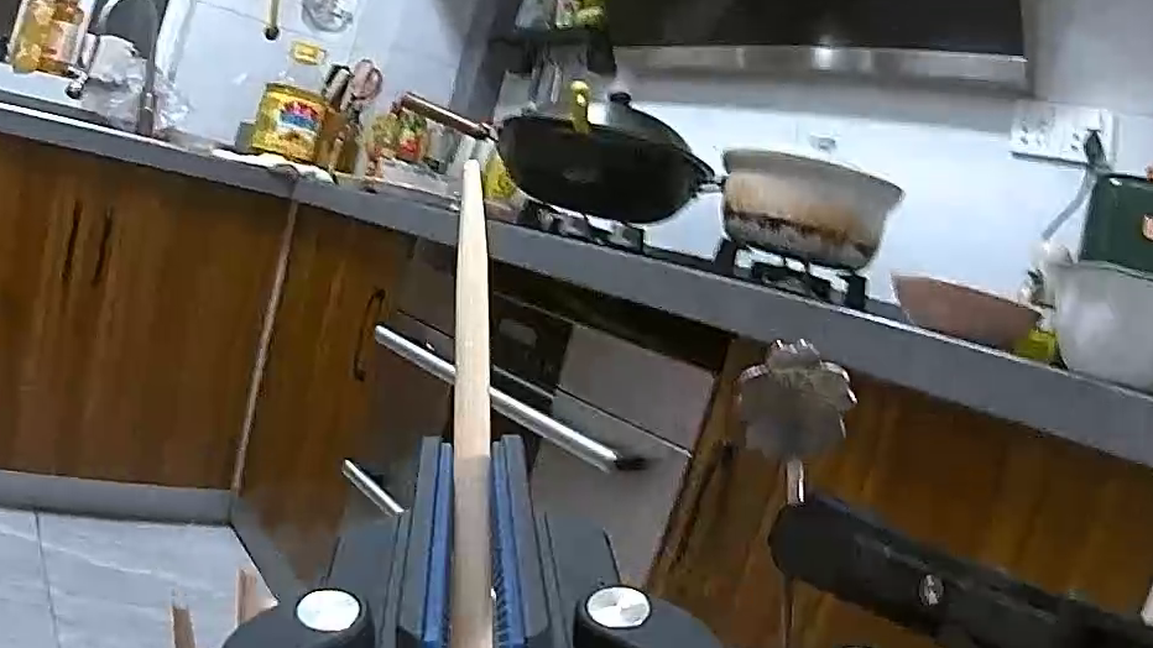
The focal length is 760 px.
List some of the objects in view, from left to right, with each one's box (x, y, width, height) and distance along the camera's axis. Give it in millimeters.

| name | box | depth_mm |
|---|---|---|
| black wok | [402, 82, 317, 143] | 1117 |
| white cooking pot | [724, 150, 179, 120] | 828 |
| brown bowl | [892, 273, 146, 78] | 590 |

